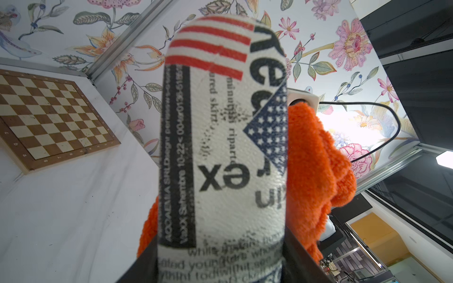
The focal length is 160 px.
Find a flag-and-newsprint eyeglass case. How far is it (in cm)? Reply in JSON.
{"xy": [220, 147], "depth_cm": 6.2}
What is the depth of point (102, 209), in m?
0.387
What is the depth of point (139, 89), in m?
0.679
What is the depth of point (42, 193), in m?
0.311
